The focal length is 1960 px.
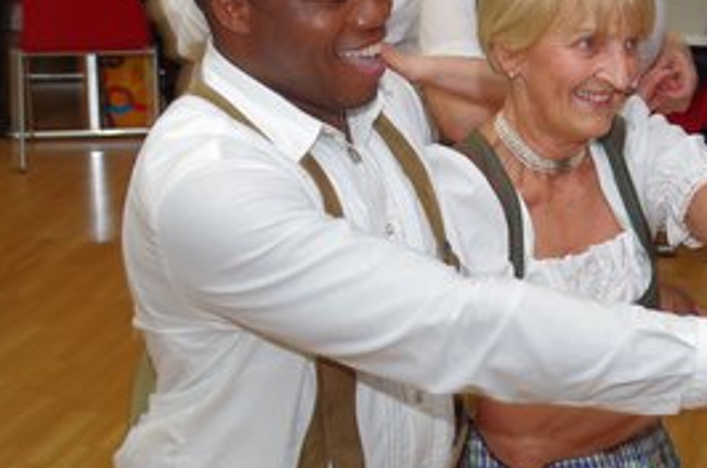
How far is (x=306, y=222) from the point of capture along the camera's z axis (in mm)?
1831

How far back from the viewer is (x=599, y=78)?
2.26 meters

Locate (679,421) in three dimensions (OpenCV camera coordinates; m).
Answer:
(0.87, 0.50, 5.21)

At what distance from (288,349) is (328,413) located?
8 centimetres

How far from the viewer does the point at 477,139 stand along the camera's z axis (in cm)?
237

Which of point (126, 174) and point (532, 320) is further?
point (126, 174)

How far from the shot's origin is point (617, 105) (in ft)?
7.51

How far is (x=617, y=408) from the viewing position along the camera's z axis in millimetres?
1900

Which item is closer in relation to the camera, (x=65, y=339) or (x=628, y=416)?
(x=628, y=416)

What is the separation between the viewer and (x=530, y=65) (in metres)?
2.29

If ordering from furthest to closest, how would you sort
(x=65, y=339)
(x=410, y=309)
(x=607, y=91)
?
1. (x=65, y=339)
2. (x=607, y=91)
3. (x=410, y=309)

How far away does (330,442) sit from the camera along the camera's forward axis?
6.59 ft

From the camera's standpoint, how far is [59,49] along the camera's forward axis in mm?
8144

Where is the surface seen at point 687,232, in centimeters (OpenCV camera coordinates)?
(41, 0, 241)

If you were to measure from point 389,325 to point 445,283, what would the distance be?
66 mm

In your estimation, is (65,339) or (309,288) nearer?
(309,288)

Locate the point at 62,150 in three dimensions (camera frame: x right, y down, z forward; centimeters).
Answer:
(-123, -35, 844)

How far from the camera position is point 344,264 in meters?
1.81

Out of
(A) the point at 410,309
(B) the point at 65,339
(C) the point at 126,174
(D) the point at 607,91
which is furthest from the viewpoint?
(C) the point at 126,174

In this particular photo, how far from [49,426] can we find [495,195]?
3.17 metres

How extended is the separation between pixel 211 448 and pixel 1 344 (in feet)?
13.2

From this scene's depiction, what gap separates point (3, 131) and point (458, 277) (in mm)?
7078

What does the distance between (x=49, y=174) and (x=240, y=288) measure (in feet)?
20.7
